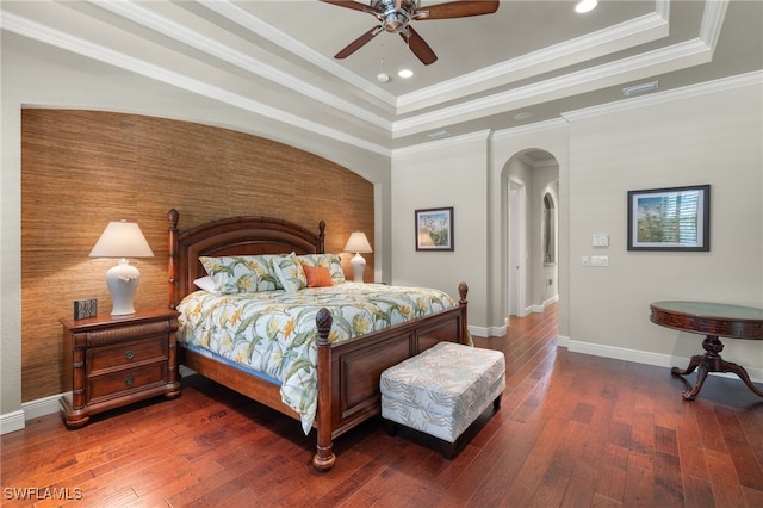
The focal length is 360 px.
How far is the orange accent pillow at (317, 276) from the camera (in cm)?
392.4
